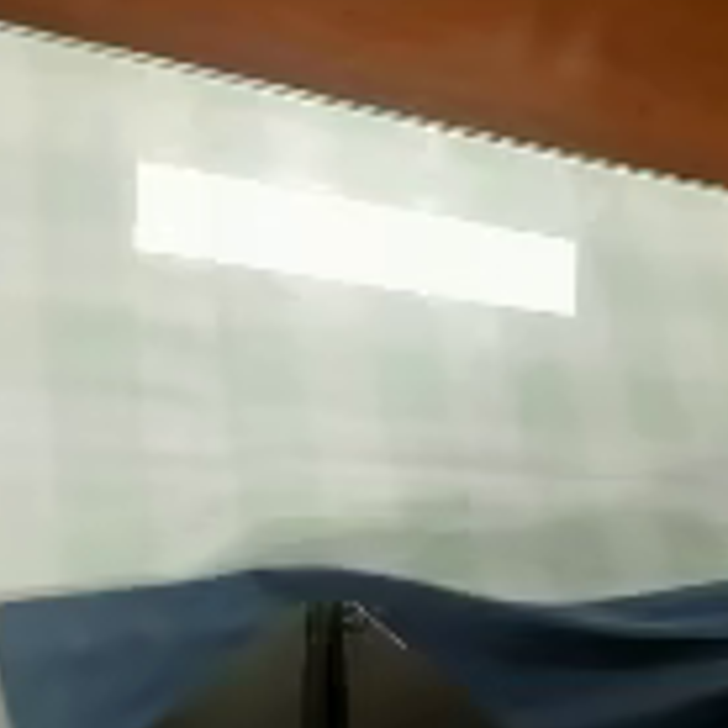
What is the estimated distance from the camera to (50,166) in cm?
54.6

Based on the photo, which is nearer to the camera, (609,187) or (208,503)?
(208,503)

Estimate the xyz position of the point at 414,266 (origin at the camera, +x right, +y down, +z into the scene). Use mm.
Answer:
(25, -48, 629)

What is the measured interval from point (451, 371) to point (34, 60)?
236 millimetres

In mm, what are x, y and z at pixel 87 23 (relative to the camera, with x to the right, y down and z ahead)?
(-125, -153, 582)

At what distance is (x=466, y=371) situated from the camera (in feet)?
2.018

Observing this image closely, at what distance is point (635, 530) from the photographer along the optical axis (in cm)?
62.4

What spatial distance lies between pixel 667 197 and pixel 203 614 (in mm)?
417

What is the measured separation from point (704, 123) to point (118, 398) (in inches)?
15.89

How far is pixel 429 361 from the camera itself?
605 millimetres

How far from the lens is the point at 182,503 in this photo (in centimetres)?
50.2

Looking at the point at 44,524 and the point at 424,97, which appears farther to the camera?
the point at 424,97

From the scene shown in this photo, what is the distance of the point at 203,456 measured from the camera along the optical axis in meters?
0.517

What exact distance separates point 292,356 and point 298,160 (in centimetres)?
11.1

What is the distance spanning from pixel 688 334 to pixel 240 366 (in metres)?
0.287

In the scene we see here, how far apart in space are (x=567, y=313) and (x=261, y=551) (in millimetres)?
241

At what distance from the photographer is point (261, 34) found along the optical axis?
612 mm

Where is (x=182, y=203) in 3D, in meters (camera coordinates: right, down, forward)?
(-0.082, -0.072, 0.573)

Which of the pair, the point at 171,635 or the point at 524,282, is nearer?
the point at 171,635

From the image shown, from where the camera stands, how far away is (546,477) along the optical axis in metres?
0.610

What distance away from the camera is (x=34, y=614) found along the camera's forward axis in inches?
17.67
